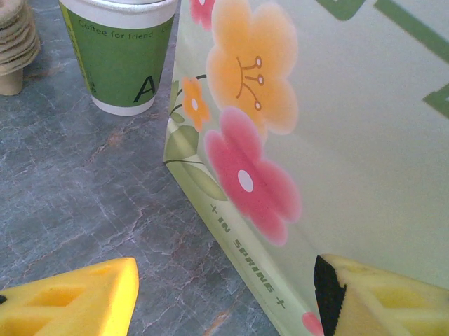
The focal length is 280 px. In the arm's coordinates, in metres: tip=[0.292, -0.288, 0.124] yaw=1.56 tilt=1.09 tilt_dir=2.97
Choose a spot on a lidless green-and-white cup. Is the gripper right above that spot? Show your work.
Lidless green-and-white cup: pixel (123, 59)
Going straight down, the gripper lands at: (177, 314)
Gap right in the picture ≈ -0.065 m
Gap up in the picture ≈ 0.153 m
Picture right, in the arm's axes = (cos(yaw), sin(yaw)) = (cos(1.56), sin(1.56)) = (0.011, 1.000)
Picture up, in the arm's axes = (-sin(yaw), cos(yaw)) = (-1.000, 0.011)
Move = gap right × picture right + gap up × picture up = -0.065 × (0.011, 1.000) + 0.153 × (-1.000, 0.011) = (-0.154, -0.063) m
New position = tip + move = (0.292, -0.288) + (-0.154, -0.063) = (0.138, -0.351) m
Distance to move = √((-0.154)² + (-0.063)²) = 0.166 m
Lined up (within 0.02 m)? 0.166 ≥ 0.02, so no
